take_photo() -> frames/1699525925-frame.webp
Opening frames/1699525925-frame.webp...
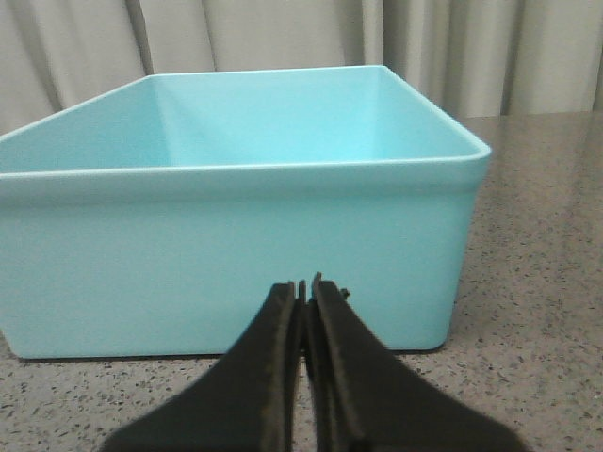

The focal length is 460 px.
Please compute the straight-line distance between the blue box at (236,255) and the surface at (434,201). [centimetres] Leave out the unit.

8.6

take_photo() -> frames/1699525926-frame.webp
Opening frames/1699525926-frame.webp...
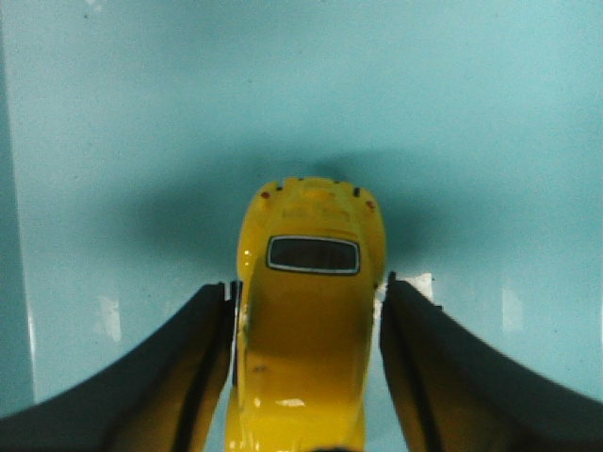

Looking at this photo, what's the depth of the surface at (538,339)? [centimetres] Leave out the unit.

18.2

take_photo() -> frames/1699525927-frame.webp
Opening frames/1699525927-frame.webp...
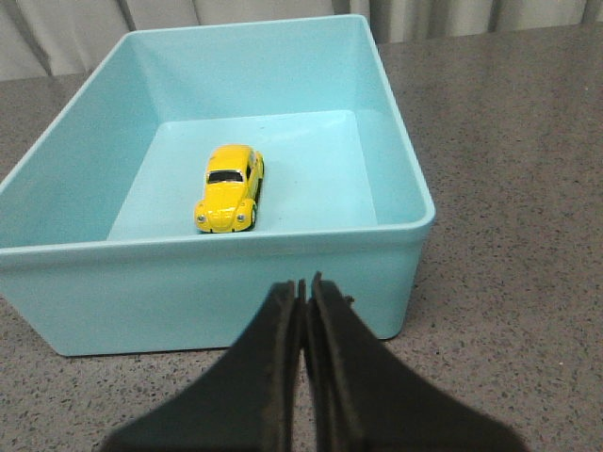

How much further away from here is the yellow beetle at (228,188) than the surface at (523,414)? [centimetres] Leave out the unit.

12.2

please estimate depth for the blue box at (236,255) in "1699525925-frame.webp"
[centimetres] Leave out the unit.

20.0

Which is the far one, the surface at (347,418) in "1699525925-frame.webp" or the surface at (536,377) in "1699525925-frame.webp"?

surface at (536,377) in "1699525925-frame.webp"

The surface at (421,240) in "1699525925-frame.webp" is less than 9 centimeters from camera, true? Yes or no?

no

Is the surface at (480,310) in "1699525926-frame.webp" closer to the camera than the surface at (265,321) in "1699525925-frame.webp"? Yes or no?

no

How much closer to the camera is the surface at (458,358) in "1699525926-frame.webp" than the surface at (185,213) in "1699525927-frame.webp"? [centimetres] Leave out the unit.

31.6

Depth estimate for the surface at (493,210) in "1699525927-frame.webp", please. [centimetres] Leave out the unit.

37.3

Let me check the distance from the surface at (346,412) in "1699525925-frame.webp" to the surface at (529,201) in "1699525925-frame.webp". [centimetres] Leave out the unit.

37.5

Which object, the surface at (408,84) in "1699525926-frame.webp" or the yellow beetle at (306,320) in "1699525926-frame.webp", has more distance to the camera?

surface at (408,84) in "1699525926-frame.webp"

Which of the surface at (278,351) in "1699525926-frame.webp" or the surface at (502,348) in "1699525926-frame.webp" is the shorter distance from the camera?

surface at (278,351) in "1699525926-frame.webp"

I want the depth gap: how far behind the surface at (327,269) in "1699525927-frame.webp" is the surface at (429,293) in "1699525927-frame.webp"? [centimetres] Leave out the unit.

7.6

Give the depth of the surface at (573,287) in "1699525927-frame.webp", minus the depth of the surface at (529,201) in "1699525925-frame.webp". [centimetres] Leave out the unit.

-8.2

